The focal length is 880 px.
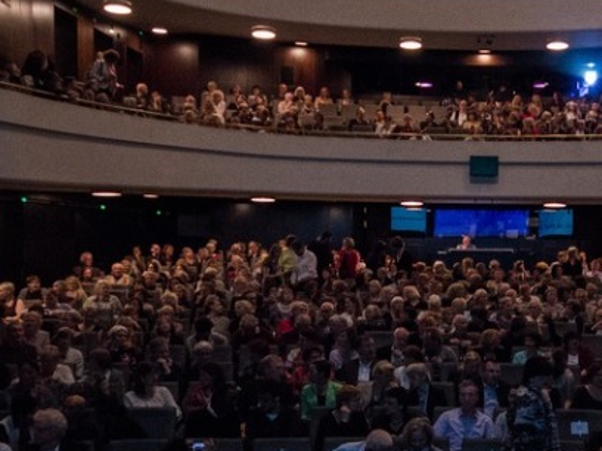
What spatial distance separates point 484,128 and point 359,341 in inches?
397

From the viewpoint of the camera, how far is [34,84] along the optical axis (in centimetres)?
1378

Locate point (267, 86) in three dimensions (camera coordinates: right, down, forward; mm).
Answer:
(-648, -3097, 20738)

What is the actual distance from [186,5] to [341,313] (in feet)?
32.1

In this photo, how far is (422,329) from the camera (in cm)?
852

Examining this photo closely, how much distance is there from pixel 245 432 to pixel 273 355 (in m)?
0.67

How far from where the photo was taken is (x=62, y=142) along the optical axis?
14010 mm

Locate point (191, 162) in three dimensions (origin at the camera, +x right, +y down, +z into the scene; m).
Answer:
(-1.87, -1.07, 16.49)

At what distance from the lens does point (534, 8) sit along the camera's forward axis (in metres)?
17.8

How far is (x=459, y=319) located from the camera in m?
8.99

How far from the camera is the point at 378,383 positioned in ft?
22.4

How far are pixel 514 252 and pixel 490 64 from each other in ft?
15.7

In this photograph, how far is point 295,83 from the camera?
20.9 meters

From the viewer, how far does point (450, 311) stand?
9783 millimetres

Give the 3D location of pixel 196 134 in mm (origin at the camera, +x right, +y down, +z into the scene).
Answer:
(-1770, -1575, 16569)

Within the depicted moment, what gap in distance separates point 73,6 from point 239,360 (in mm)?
10983

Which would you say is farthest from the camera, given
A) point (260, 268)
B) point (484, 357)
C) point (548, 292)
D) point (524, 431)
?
point (260, 268)

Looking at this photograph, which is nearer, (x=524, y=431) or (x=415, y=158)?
(x=524, y=431)

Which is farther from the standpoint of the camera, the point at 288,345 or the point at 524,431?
the point at 288,345

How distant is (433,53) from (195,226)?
693 cm

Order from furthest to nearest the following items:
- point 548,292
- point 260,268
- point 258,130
point 258,130, point 260,268, point 548,292

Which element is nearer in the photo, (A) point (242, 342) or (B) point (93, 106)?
(A) point (242, 342)

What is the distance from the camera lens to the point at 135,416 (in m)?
6.56
